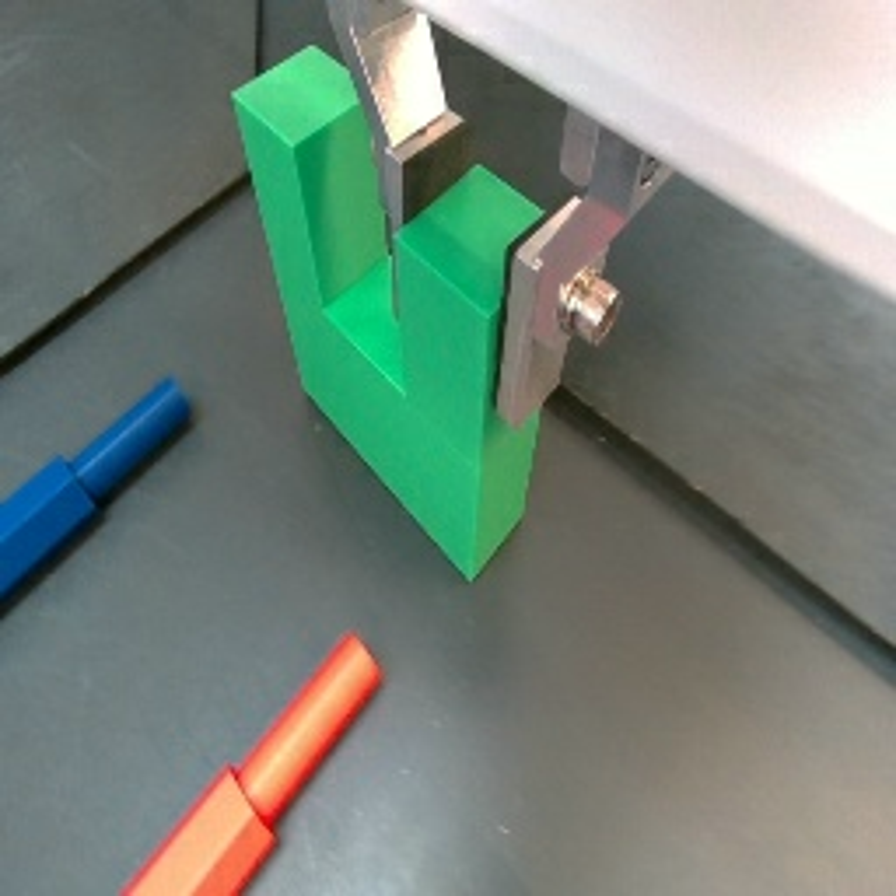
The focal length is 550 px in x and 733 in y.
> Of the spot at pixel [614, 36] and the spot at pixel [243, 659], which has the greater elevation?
It's the spot at pixel [614, 36].
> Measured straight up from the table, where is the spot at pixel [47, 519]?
It's 1.6 centimeters up.
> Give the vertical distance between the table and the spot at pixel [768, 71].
It's 15.3 centimeters up.
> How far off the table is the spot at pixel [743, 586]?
Its height is 0.0 centimeters.
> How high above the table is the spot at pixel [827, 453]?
Its height is 3.2 centimeters.
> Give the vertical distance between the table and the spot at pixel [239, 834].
It's 1.9 centimeters up.
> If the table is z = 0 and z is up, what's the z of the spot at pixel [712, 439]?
Its height is 2.1 centimeters.
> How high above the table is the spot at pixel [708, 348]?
Its height is 3.6 centimeters.
